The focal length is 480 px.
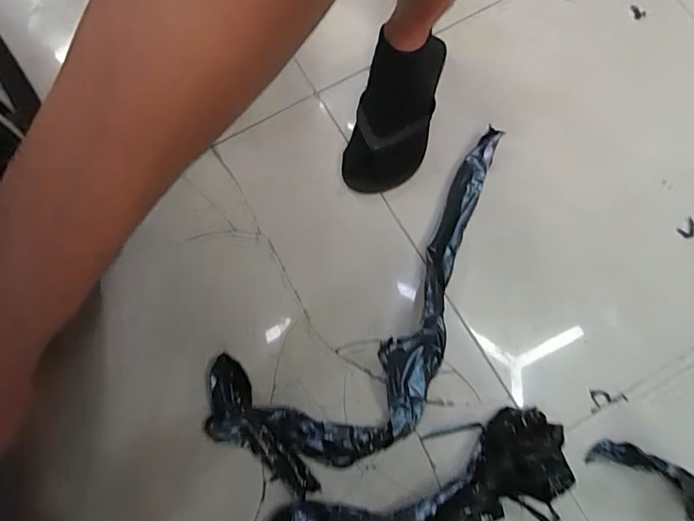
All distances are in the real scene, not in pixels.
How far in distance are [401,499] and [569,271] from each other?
1.482 ft

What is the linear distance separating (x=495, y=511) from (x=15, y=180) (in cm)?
61.9

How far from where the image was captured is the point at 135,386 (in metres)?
0.59

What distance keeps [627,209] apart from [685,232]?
0.297 ft

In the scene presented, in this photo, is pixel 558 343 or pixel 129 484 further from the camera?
pixel 558 343

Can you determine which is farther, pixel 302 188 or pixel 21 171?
pixel 302 188

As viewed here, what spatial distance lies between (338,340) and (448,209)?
0.794ft

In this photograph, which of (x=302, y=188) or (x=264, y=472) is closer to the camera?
(x=264, y=472)

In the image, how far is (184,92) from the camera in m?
0.19

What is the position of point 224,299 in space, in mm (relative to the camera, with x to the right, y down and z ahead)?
(-170, 54, 658)

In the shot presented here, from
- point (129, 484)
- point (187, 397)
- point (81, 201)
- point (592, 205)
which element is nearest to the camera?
point (81, 201)

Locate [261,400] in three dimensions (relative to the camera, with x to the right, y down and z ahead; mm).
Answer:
(-113, 183, 626)

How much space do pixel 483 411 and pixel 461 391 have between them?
3.5cm

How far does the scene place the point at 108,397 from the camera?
0.58 m

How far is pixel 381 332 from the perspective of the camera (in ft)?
2.17

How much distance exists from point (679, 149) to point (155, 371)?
2.697ft

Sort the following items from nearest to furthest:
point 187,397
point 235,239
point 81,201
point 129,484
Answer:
point 81,201 < point 129,484 < point 187,397 < point 235,239

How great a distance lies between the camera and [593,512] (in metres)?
0.59

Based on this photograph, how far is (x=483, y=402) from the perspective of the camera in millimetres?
635

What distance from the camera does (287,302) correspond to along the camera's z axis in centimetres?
67.3

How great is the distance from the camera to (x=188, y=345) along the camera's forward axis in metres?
0.63

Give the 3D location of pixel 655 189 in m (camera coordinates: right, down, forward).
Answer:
(0.468, -0.109, 0.737)

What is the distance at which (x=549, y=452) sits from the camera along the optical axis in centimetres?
56.1
